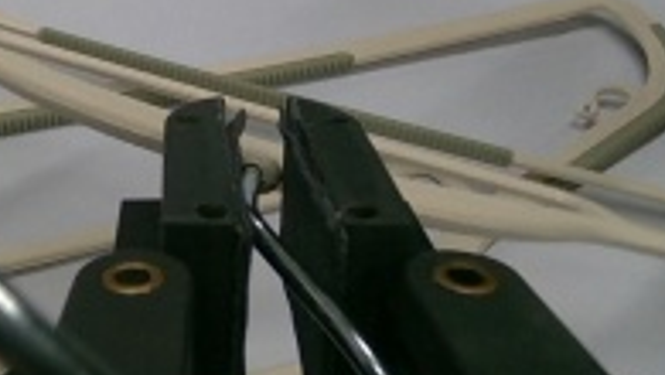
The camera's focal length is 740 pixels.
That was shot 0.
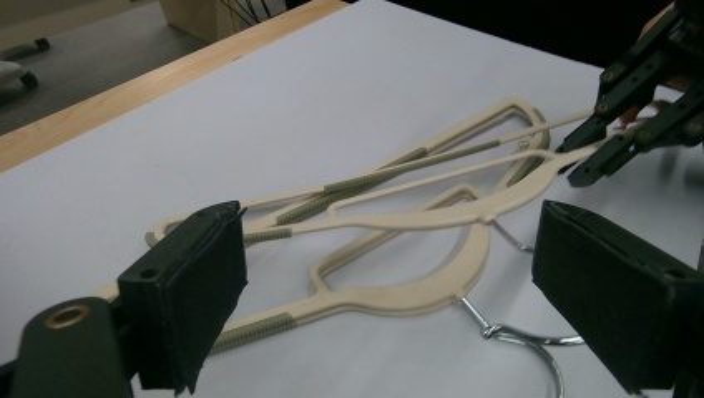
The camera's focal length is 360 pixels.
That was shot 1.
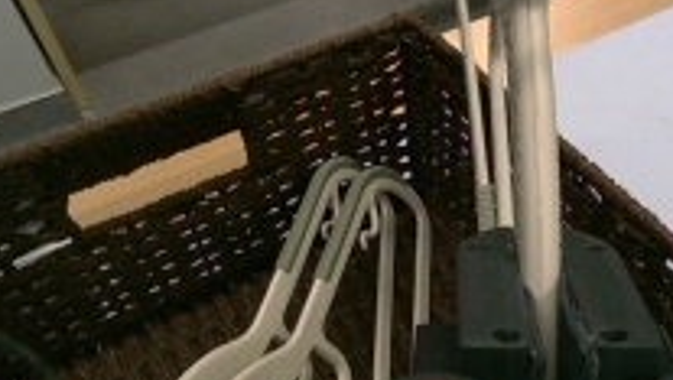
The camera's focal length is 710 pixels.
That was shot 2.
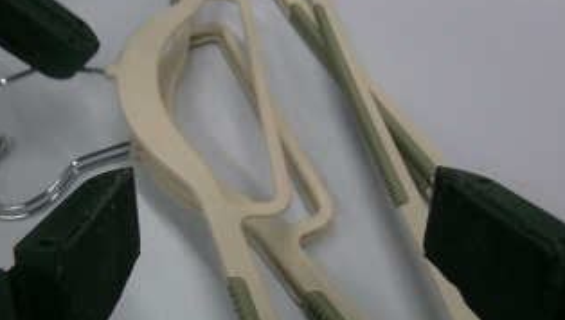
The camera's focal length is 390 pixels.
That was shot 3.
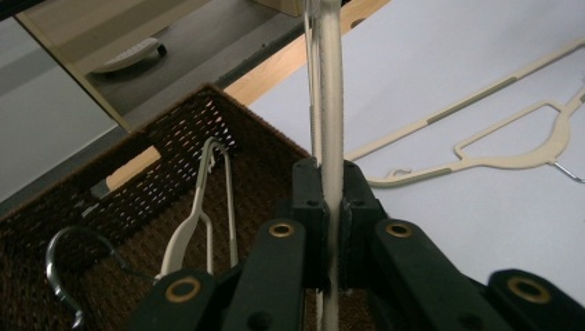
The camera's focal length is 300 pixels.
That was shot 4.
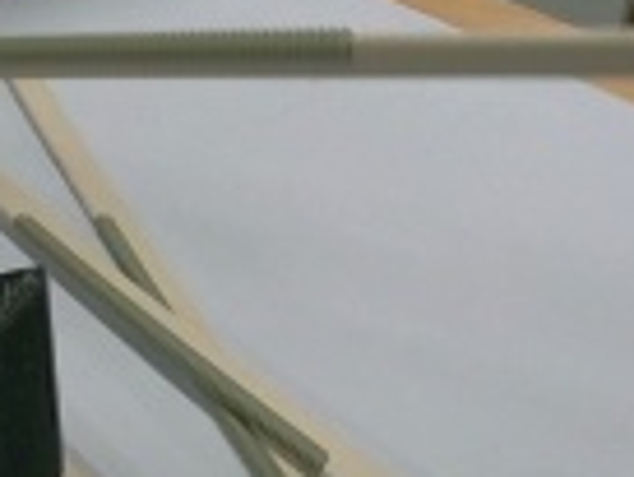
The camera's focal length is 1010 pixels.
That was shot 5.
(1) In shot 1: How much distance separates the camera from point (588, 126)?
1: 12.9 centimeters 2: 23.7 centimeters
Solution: 2
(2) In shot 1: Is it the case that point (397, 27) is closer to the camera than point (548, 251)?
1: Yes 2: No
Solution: 2
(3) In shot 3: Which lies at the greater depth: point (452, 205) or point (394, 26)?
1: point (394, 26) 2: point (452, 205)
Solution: 1
